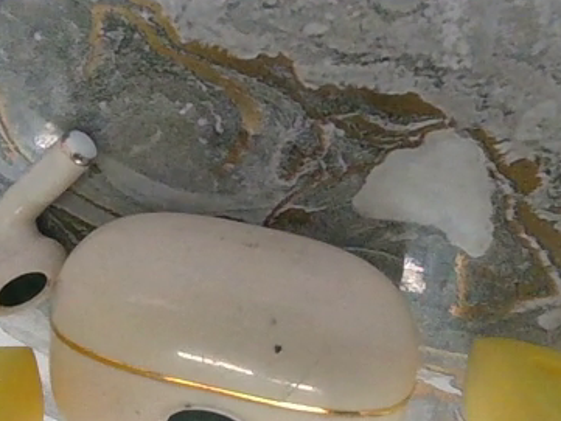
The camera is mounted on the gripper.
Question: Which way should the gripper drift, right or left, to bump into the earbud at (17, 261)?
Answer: left

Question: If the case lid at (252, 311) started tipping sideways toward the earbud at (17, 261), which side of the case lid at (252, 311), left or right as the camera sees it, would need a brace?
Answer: left

